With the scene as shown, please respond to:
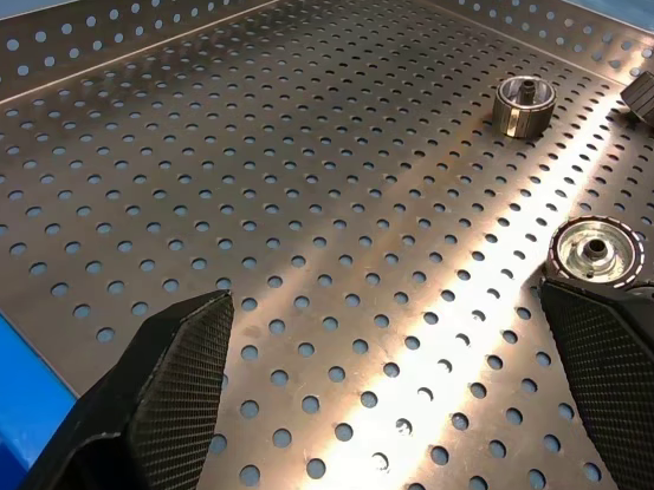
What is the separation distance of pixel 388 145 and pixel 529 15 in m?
0.200

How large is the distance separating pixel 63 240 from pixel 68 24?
15.0 cm

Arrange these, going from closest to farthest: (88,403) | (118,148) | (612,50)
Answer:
(88,403) < (118,148) < (612,50)

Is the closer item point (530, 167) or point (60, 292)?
point (60, 292)

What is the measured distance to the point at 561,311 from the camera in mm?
96

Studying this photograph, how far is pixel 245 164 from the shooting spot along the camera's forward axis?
253 millimetres

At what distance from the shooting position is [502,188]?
259 millimetres

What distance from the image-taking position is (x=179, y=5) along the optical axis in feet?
1.048

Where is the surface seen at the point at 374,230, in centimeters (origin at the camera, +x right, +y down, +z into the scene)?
(2.4, -0.7, 23.0)

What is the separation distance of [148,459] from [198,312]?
0.093 ft

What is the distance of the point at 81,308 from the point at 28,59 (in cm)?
17.0

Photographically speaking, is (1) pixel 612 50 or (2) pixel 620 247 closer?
(2) pixel 620 247

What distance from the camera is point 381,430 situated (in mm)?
169

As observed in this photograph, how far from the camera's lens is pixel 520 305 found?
21.0 centimetres

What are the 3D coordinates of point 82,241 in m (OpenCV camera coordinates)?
(-0.107, -0.001, 0.207)

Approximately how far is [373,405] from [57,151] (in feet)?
0.667

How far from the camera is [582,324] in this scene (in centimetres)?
8.7

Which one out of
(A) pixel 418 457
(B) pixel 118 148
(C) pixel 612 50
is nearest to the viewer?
(A) pixel 418 457

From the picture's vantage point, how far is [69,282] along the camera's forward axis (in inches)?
7.60

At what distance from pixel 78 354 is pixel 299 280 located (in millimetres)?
90

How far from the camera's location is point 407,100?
0.305m

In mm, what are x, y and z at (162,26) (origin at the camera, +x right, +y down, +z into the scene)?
(-112, -150, 318)

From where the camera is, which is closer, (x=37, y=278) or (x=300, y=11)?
(x=37, y=278)
